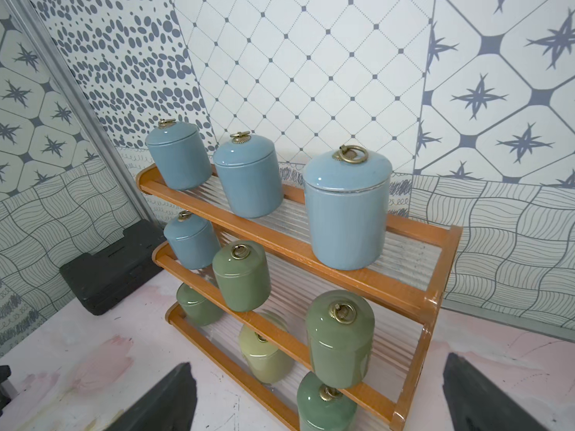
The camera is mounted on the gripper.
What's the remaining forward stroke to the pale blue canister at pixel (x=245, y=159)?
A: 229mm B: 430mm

A

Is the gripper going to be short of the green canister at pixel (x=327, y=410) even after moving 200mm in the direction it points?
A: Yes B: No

B

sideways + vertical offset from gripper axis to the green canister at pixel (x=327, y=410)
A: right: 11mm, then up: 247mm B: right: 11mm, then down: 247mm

B

